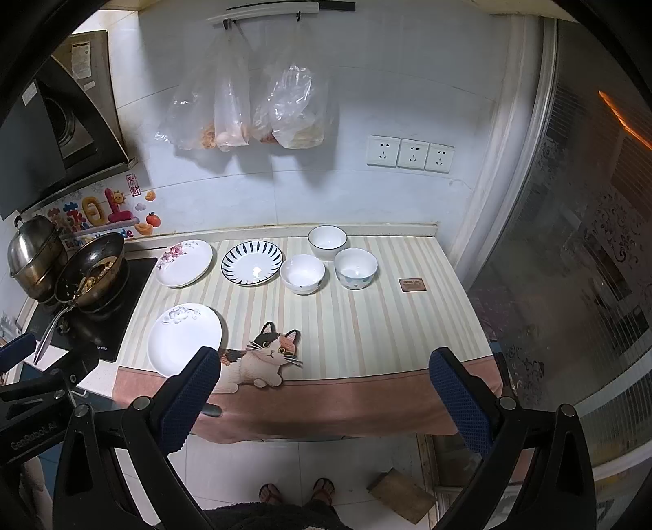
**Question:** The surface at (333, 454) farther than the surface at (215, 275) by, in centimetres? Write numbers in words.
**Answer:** thirty centimetres

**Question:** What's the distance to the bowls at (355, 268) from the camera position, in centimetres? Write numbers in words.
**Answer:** seventy-three centimetres

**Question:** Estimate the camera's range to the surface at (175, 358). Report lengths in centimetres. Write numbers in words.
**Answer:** fifty-one centimetres

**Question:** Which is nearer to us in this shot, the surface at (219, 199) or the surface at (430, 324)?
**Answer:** the surface at (430, 324)

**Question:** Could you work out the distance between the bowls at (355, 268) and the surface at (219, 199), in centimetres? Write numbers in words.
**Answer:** forty-seven centimetres

